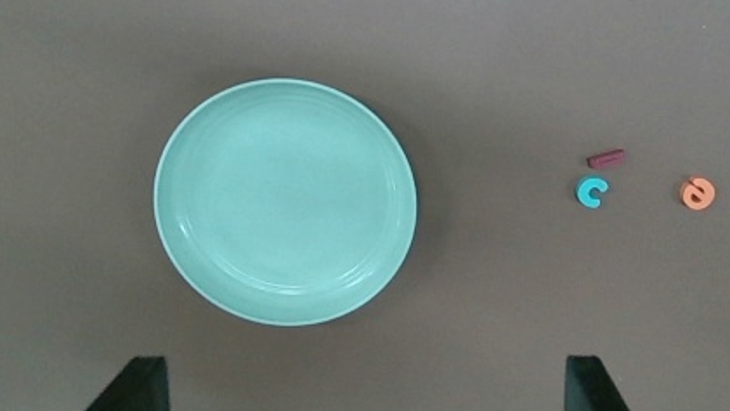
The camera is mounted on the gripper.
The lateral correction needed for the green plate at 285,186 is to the left.
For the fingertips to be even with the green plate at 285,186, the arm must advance 0.358m.
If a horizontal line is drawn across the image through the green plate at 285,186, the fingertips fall below it.
